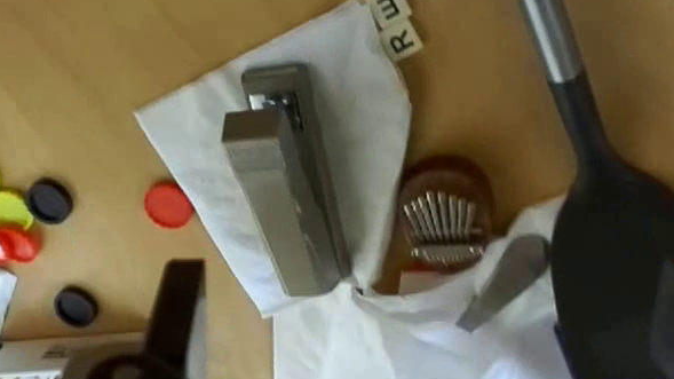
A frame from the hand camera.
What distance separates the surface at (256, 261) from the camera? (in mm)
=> 550 mm.
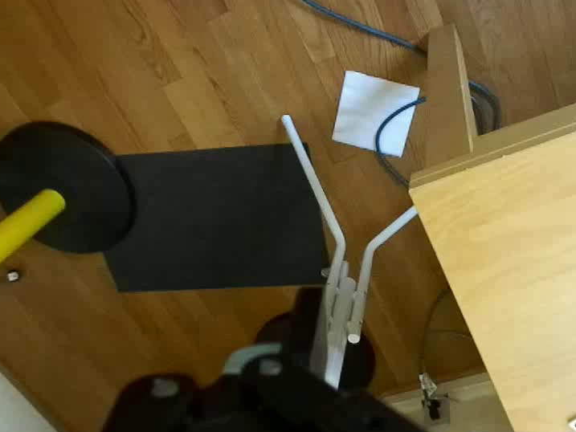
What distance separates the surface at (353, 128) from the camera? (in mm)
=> 1343 mm.
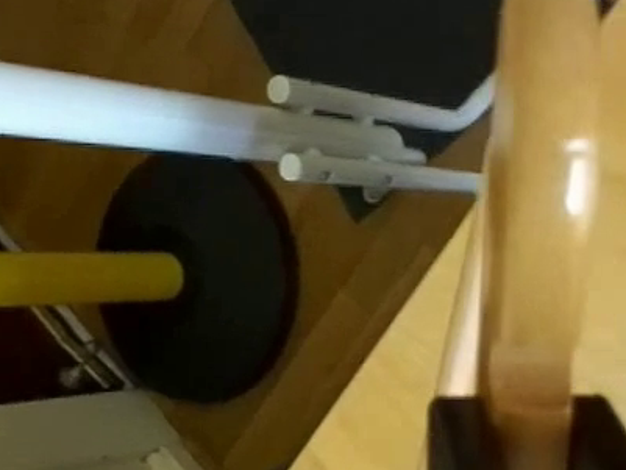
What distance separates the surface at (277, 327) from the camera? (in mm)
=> 1489 mm.
